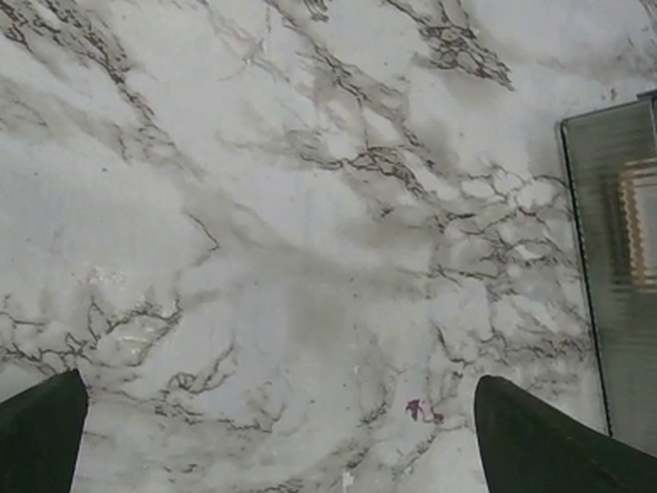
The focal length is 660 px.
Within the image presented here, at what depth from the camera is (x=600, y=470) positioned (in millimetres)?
88

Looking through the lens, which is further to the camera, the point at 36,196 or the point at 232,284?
the point at 232,284

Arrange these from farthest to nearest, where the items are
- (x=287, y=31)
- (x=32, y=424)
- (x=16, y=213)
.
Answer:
(x=287, y=31) > (x=16, y=213) > (x=32, y=424)

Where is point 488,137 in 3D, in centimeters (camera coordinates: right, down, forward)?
(7.7, -5.2, 32.9)

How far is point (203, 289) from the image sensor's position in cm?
22.3

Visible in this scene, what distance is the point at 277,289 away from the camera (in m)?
0.242

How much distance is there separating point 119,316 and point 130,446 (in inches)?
1.62

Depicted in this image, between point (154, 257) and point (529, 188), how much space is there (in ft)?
0.699

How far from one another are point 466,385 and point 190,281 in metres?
0.152

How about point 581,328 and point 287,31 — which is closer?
point 287,31

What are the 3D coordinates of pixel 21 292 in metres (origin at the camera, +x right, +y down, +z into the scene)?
(-0.088, 0.013, 0.185)

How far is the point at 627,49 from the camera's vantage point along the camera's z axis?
16.77 inches

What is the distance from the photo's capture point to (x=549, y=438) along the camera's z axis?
10.3cm

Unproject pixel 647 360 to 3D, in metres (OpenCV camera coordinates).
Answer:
(0.173, 0.062, 0.359)

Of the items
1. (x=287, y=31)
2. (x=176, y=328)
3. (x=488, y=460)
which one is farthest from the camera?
(x=287, y=31)

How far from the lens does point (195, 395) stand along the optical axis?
0.217 m

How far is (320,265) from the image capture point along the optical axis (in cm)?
25.6

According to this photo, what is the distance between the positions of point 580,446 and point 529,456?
16mm

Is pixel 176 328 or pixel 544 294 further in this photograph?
pixel 544 294

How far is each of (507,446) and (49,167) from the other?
148 millimetres

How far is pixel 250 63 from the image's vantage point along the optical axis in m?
0.242

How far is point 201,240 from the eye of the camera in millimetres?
224

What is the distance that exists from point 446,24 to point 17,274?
0.723 feet
